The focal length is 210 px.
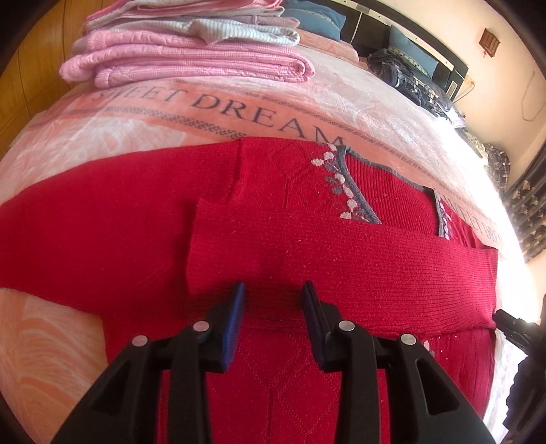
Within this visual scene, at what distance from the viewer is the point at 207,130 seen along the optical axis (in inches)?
7.67

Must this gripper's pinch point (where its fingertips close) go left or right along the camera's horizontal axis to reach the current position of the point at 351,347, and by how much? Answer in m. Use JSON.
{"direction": "right", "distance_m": 0.029}

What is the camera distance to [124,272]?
0.104 meters

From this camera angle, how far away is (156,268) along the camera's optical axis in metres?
0.112

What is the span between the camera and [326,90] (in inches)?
13.71

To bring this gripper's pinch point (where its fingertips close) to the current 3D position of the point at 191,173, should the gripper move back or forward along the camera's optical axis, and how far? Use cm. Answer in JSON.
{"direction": "forward", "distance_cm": 2.6}

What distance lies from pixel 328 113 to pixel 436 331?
31.7cm

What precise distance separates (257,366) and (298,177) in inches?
6.01

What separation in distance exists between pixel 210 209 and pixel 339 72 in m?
0.663

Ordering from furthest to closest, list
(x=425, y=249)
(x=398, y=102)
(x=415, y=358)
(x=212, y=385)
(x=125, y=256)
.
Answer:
(x=398, y=102) > (x=425, y=249) > (x=125, y=256) > (x=212, y=385) > (x=415, y=358)

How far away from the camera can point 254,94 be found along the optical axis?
25.8 cm

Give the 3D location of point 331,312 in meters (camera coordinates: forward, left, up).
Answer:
(0.088, -0.027, -0.036)

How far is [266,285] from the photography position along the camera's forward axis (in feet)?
0.406

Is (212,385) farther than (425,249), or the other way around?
(425,249)

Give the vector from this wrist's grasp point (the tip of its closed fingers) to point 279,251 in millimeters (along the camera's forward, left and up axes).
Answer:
(7, -5, 22)

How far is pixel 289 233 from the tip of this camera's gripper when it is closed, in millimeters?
39

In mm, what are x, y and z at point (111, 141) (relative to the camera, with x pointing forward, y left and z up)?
(157, 170, 96)

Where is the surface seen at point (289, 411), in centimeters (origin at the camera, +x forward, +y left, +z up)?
(8.5, -1.0, -10.1)

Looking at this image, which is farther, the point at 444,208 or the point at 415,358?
the point at 444,208

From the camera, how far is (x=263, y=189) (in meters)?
0.166

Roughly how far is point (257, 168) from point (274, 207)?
4.3 cm

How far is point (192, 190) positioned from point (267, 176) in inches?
2.50

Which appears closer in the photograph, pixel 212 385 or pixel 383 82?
pixel 212 385

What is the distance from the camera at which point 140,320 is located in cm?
9.3

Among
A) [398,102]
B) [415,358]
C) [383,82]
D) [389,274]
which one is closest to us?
[415,358]

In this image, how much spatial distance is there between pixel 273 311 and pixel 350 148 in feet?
0.678

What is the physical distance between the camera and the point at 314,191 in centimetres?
17.8
